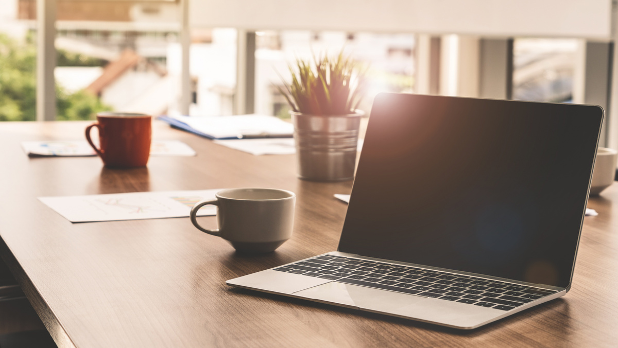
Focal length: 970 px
The laptop key near 379,285 and the gray plant pot near 326,145 differ in depth, and the closer of them is the laptop key.
Looking through the camera, the laptop near 455,211 is about 105.0cm away.
The range from the camera to the laptop keyboard is 97.8cm.
The surface at 447,263 appears at a camera distance of 102.2cm.
